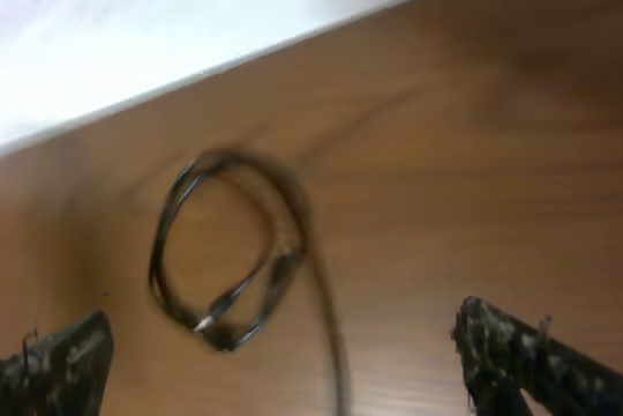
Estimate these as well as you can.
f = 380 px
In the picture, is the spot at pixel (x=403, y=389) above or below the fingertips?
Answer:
below
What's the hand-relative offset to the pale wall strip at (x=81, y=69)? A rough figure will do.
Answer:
175 mm to the left; 44 mm up; 282 mm forward
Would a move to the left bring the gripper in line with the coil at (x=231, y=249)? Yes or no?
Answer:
yes
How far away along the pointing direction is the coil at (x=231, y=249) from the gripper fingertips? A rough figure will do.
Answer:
197 mm
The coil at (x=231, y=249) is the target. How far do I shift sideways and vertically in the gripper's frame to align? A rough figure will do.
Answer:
36 mm to the left; 90 mm down
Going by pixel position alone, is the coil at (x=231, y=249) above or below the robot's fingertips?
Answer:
above
